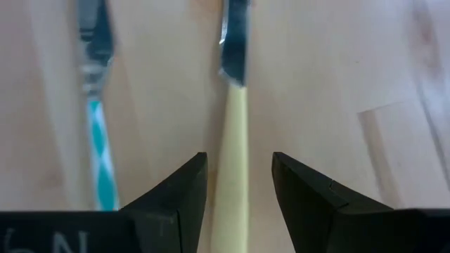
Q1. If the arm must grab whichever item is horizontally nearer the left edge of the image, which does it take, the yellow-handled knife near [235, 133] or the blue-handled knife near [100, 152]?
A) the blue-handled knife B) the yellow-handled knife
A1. A) the blue-handled knife

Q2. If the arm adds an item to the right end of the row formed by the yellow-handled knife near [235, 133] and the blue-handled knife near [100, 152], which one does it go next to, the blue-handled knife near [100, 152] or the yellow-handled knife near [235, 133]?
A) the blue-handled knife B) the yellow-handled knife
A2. B) the yellow-handled knife

